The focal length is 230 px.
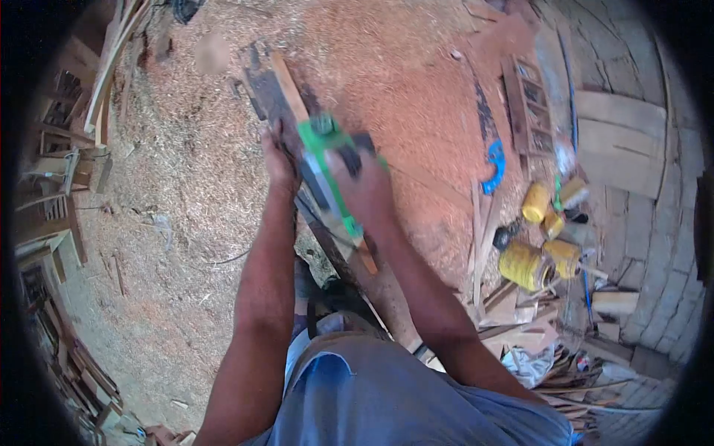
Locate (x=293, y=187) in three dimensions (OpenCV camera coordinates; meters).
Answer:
(-0.139, -0.081, 0.430)

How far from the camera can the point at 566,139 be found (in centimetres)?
64.8

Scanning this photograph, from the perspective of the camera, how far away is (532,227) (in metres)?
0.80

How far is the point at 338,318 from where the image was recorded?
58.9cm

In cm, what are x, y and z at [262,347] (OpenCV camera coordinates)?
(-12.3, 14.4, 22.9)

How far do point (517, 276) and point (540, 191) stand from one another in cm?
33.5

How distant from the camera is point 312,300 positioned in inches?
25.70

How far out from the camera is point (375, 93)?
498 millimetres

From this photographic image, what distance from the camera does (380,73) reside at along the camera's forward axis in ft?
1.56

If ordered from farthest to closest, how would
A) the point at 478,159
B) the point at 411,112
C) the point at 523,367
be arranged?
1. the point at 523,367
2. the point at 478,159
3. the point at 411,112

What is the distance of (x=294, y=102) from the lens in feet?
1.41

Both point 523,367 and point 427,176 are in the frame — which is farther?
point 523,367

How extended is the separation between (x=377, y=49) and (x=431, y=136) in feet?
0.94

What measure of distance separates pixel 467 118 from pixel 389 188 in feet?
1.54

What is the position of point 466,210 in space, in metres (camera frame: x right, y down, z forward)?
(0.315, -0.057, 0.649)

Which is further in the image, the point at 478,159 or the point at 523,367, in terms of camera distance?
the point at 523,367

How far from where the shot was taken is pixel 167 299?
94.8cm

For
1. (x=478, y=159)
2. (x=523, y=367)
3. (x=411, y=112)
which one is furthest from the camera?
(x=523, y=367)

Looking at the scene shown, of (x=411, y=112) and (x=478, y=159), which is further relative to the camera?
(x=478, y=159)

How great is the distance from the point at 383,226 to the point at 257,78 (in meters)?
0.48

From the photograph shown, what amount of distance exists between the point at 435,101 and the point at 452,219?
353 mm

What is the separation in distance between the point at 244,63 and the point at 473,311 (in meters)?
1.08

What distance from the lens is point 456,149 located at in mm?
586
